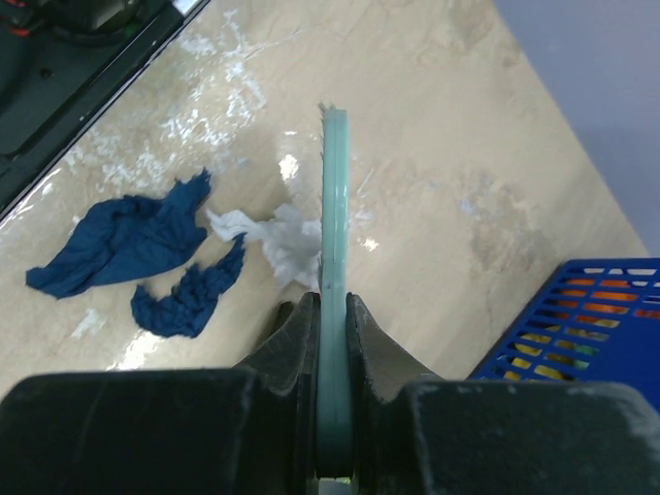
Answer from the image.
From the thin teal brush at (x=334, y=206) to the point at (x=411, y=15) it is 26.3 centimetres.
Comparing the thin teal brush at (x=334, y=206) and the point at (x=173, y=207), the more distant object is the point at (x=173, y=207).
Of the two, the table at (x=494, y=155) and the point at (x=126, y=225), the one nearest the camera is the point at (x=126, y=225).
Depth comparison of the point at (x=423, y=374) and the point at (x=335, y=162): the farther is the point at (x=335, y=162).
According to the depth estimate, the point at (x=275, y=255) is 29.6 centimetres from the camera.
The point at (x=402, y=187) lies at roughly 33.8 centimetres from the camera.
